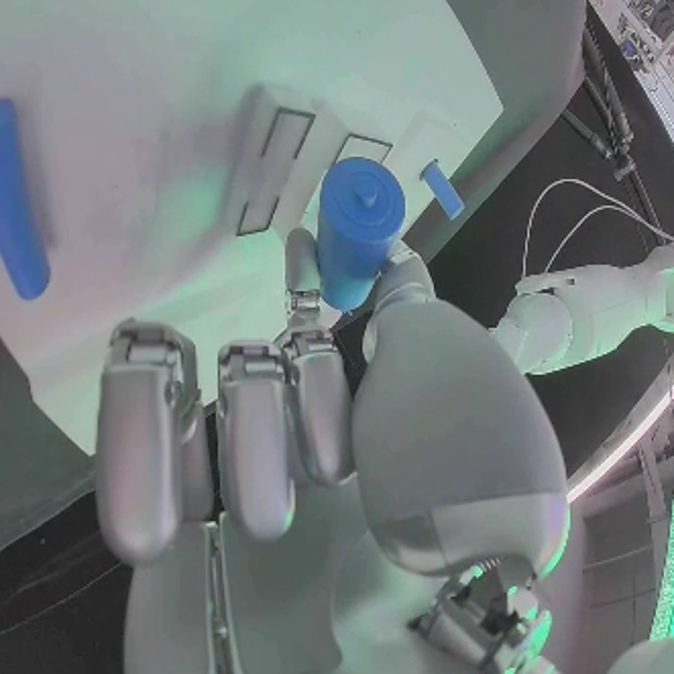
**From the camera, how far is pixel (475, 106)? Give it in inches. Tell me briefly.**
Pixel (475, 106) lies at roughly 7.2 inches from the camera.

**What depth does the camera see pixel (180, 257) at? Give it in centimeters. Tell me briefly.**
Pixel (180, 257) appears at a camera distance of 12.2 centimeters.

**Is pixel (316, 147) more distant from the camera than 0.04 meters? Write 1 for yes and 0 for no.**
1

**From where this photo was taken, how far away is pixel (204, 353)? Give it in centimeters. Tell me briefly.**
Measured from the camera, pixel (204, 353) is 22.1 centimeters away.

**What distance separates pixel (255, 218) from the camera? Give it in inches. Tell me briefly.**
The depth of pixel (255, 218) is 4.8 inches.

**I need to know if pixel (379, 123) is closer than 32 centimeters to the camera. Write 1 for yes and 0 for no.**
1

